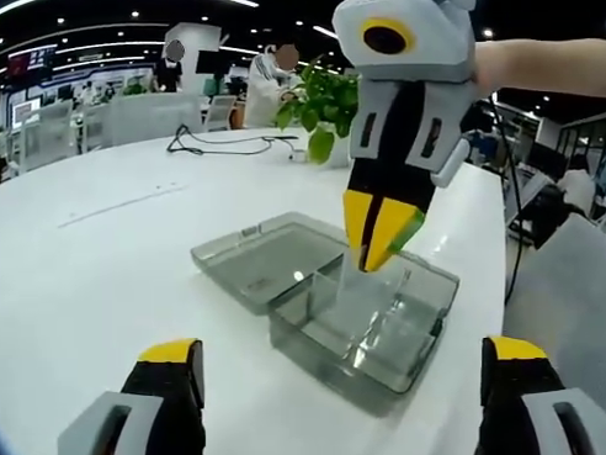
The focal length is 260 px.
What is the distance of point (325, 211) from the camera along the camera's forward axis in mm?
452

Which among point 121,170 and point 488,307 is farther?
point 121,170

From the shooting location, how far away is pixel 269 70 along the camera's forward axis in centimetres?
149.7

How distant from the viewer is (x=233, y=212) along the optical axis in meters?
0.408

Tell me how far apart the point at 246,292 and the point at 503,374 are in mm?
193

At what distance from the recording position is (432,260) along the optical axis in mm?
344

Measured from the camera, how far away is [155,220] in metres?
0.356

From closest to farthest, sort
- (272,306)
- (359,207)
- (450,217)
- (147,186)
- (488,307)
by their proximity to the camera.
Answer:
(359,207), (272,306), (488,307), (147,186), (450,217)

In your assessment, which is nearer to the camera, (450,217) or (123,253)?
(123,253)

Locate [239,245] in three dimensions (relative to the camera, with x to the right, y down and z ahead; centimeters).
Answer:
(-7.0, 2.0, 28.0)

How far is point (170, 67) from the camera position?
299.1cm

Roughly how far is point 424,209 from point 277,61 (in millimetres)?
1840

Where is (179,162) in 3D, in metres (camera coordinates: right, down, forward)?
(-0.338, -0.172, 0.629)

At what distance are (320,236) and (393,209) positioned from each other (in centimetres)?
18.8

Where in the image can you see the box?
[414,359]

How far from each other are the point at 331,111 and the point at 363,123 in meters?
0.520

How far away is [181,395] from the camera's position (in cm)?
6.3

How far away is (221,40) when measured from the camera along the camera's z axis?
4.220m
